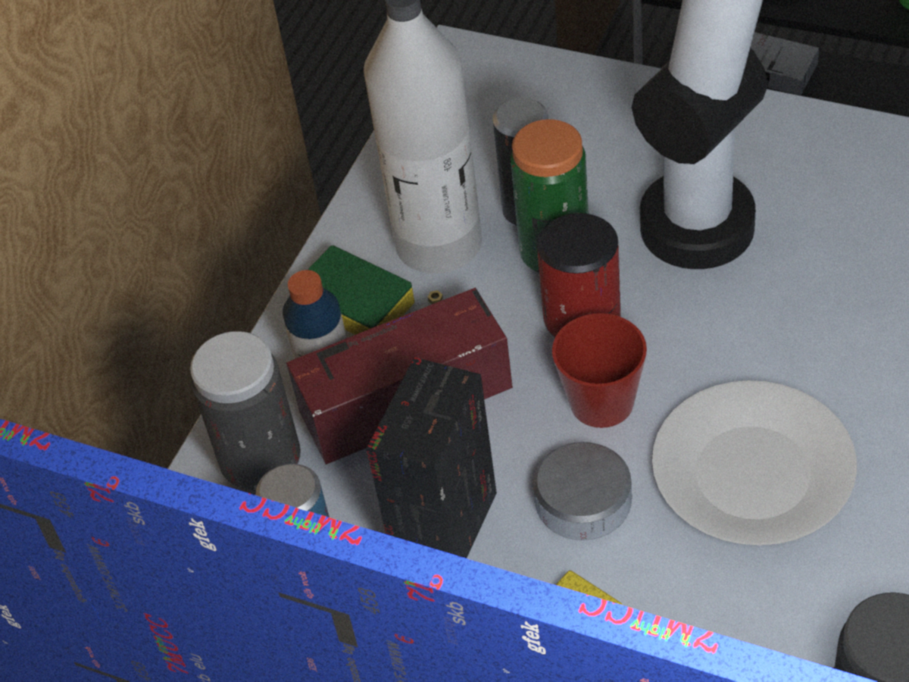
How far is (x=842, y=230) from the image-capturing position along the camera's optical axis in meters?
1.695

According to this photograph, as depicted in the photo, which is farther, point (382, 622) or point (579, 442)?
point (579, 442)

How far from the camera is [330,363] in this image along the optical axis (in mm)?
1552

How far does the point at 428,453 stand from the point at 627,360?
0.941ft

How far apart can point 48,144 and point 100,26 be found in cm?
13.2

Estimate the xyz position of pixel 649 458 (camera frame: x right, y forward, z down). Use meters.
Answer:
(0.174, 1.544, 0.104)

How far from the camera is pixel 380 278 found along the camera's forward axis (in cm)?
167.2

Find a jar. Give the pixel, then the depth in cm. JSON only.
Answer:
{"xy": [244, 407], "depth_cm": 146.6}

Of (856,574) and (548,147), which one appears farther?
(548,147)

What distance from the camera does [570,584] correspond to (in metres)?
1.440

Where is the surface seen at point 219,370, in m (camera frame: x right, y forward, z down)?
(-0.200, 1.470, 0.025)

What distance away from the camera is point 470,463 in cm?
143.7

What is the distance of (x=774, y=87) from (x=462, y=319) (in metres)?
1.578

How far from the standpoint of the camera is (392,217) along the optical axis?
5.516 feet

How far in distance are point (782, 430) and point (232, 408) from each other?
0.486 meters

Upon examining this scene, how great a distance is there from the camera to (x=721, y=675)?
2.511 ft

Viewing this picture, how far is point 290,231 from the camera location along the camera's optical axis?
2.247 m

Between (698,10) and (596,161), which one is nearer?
(698,10)
